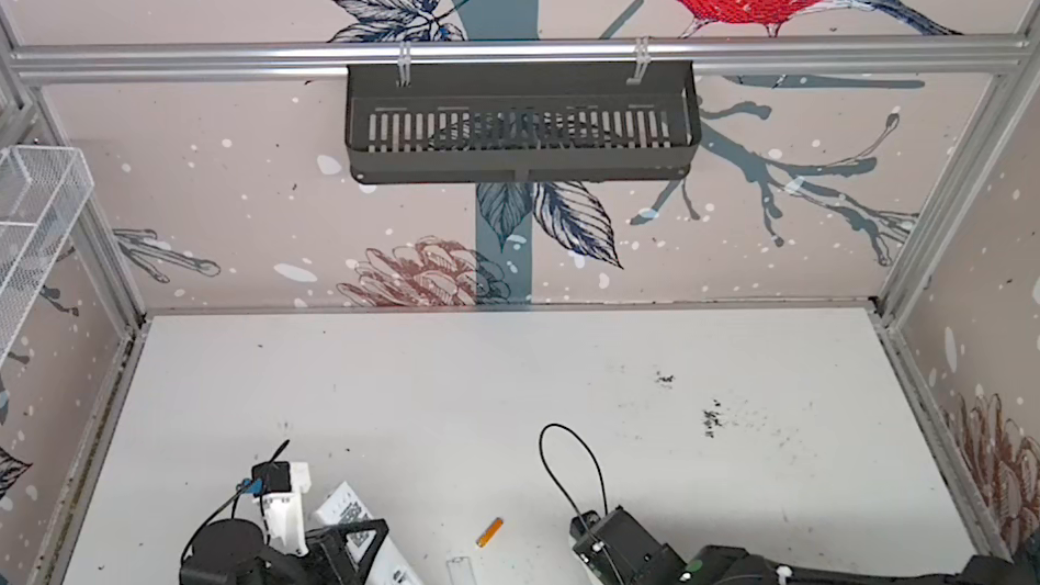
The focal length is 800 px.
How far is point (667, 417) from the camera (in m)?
1.11
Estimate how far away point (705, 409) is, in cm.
112.0
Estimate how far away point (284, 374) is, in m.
1.19
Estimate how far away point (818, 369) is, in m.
1.17
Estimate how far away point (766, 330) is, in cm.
122.5
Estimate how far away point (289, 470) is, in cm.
76.4
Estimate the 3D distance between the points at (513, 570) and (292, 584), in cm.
32.6
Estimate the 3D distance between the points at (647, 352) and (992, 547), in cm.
51.0
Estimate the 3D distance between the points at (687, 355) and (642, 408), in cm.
13.6
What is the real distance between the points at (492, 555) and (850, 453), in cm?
50.5
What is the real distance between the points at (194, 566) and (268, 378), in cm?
58.3
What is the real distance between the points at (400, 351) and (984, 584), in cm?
85.8
